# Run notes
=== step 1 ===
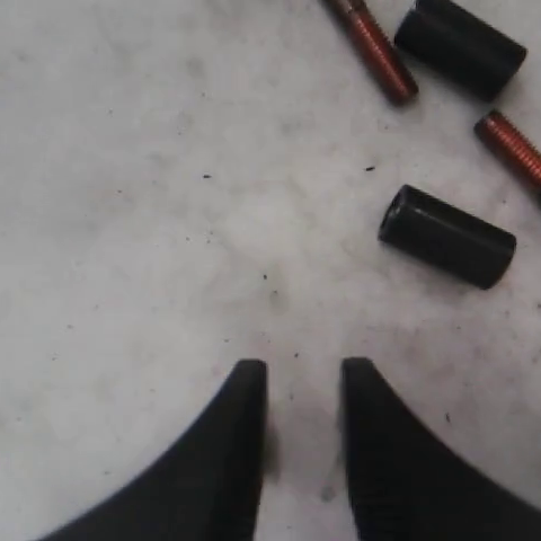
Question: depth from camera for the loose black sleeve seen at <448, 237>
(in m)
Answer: 0.15

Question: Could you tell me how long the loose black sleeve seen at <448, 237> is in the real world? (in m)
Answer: 0.04

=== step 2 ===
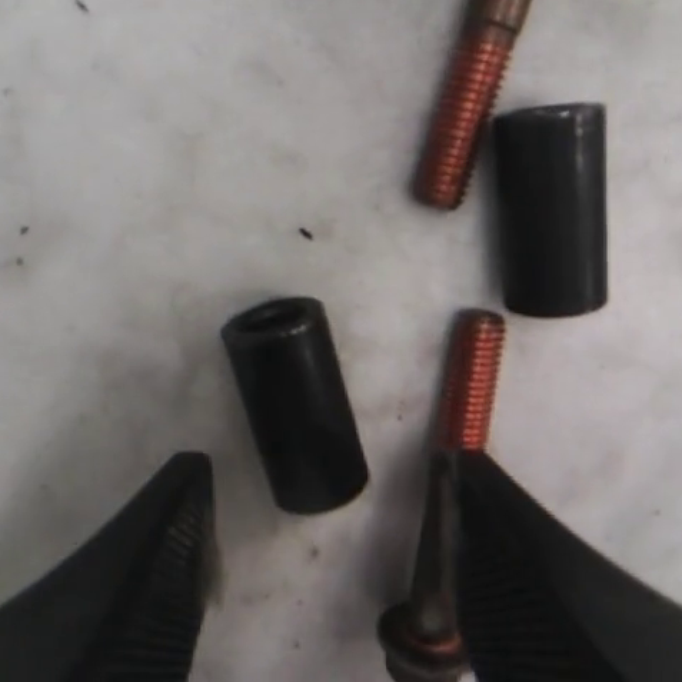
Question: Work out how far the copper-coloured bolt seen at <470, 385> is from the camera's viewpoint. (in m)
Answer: 0.13

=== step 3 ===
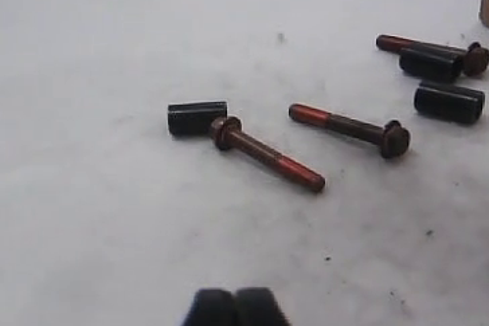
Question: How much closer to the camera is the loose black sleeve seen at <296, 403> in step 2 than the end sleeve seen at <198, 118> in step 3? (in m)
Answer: 0.26

